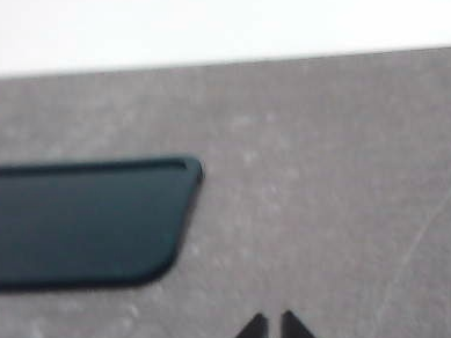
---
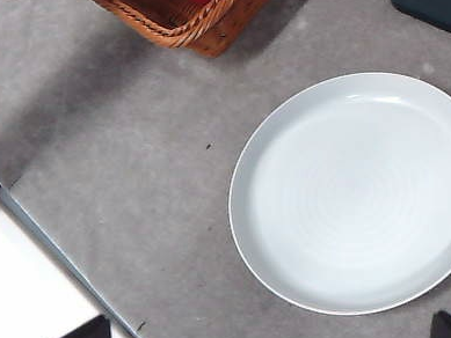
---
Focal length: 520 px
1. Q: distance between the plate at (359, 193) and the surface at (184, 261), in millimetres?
Approximately 149 millimeters.
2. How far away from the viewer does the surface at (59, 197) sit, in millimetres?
I'd say 508 millimeters.
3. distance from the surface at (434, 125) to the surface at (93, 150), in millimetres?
Looks like 313 millimeters.
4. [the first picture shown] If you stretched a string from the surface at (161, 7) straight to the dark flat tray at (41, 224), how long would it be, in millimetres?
Estimated: 378 millimeters.
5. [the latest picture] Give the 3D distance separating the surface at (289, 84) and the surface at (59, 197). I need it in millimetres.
Best guess: 239 millimeters.
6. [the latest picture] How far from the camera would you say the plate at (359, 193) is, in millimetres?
372 millimeters or so.
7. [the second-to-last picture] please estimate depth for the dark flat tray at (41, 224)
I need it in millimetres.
403 millimeters.
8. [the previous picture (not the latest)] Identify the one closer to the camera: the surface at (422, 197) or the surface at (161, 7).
Closer: the surface at (422, 197)
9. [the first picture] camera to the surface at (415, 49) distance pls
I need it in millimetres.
Looks like 673 millimeters.
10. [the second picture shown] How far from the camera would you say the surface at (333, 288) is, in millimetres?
That's 347 millimeters.
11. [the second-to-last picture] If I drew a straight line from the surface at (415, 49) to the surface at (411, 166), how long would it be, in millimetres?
approx 315 millimeters
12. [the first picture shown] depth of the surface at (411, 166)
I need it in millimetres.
Estimated at 415 millimeters.
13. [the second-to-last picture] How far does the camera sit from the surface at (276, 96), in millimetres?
I'd say 588 millimeters.
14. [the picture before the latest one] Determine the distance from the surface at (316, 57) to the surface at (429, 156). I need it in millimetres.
The distance is about 306 millimeters.
